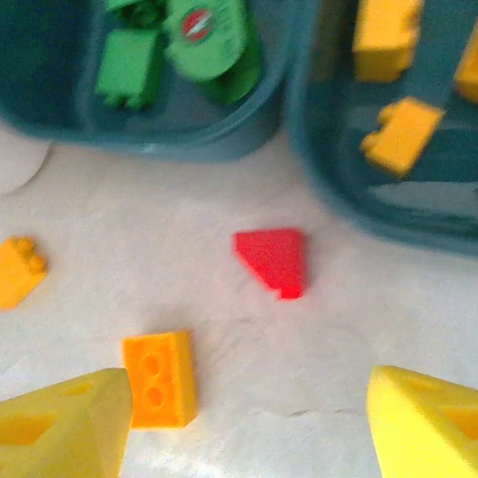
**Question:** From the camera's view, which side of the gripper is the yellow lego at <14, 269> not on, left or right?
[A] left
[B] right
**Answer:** B

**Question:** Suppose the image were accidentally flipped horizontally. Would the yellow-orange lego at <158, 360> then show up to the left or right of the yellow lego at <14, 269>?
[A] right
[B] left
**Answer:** B

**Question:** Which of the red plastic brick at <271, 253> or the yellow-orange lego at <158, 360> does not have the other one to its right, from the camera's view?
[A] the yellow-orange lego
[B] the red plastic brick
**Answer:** B

